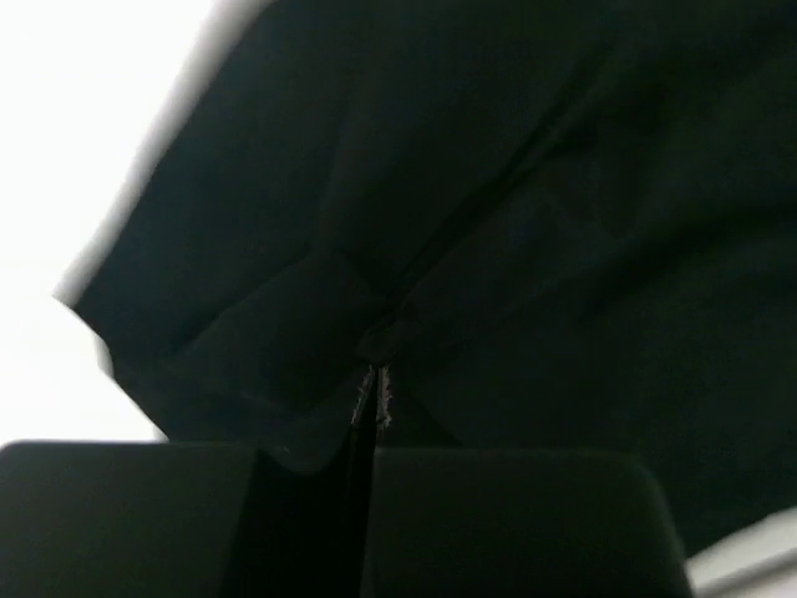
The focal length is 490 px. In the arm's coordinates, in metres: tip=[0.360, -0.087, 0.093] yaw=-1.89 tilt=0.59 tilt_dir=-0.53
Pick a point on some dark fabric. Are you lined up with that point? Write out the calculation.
Dark fabric: pixel (524, 204)
Going straight down, the gripper lands at: (365, 300)
Gap right in the image ~ 0.062 m
Gap up in the image ~ 0.041 m
Image right, in the arm's axes = (cos(yaw), sin(yaw)) = (cos(-1.89), sin(-1.89)) = (-0.314, -0.949)
Image up, in the arm's axes = (-sin(yaw), cos(yaw)) = (0.949, -0.314)
Move = gap right * image right + gap up * image up = 0.062 * (-0.314, -0.949) + 0.041 * (0.949, -0.314) = (0.019, -0.072) m
New position = tip + move = (0.360, -0.087) + (0.019, -0.072) = (0.379, -0.159) m
Length of the move = sqrt(0.019**2 + (-0.072)**2) = 0.074 m
Lined up (within 0.02 m)? 0.074 >= 0.02, so no
